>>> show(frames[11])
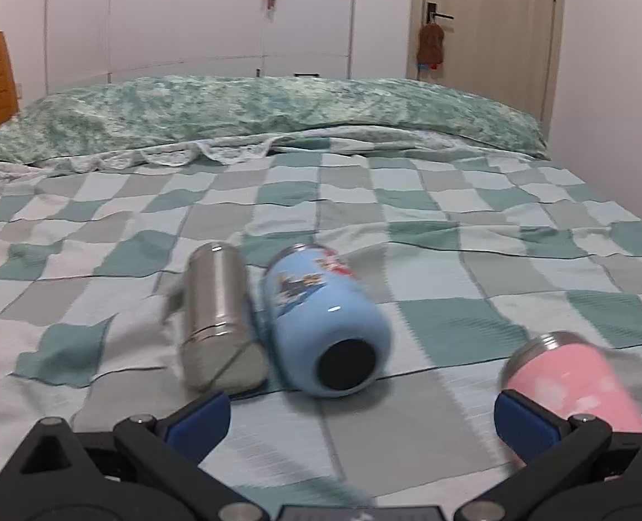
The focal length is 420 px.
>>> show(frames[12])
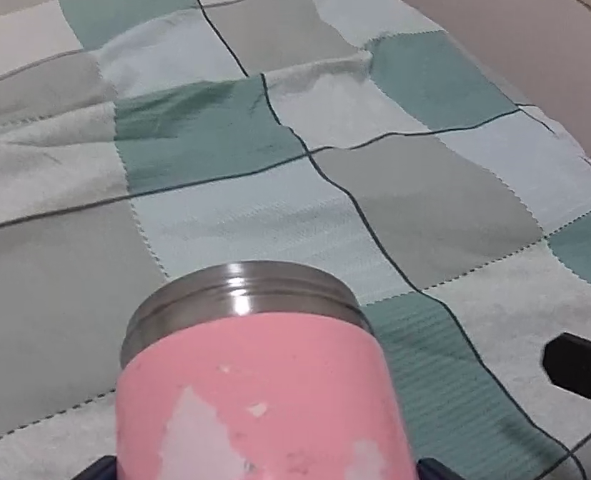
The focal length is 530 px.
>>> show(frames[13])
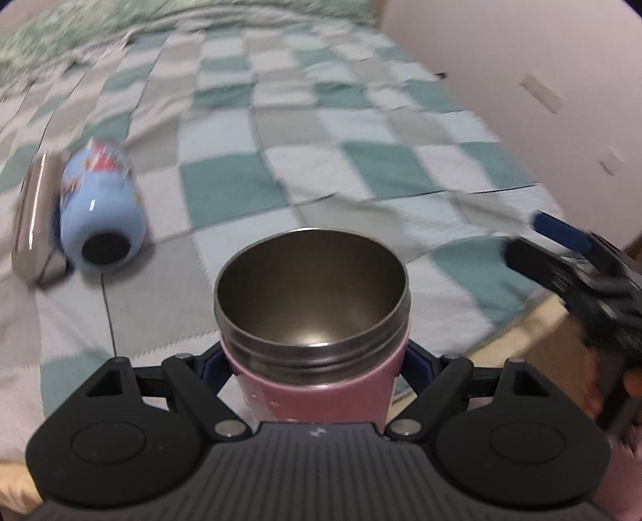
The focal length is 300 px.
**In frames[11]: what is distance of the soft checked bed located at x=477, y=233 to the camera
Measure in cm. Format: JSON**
{"estimate_cm": 53.3}

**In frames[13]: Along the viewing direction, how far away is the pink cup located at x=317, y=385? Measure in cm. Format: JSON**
{"estimate_cm": 9.5}

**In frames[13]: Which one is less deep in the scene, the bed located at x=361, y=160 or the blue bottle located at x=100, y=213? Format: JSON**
{"estimate": "blue bottle"}

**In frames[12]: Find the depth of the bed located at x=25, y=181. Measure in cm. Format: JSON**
{"estimate_cm": 23.8}

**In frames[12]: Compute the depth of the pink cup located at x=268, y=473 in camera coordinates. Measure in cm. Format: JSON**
{"estimate_cm": 9.8}

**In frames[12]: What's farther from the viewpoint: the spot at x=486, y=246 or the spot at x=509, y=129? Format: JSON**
{"estimate": "spot at x=509, y=129"}

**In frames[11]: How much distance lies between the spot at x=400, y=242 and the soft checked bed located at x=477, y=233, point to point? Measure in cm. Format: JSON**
{"estimate_cm": 12.2}

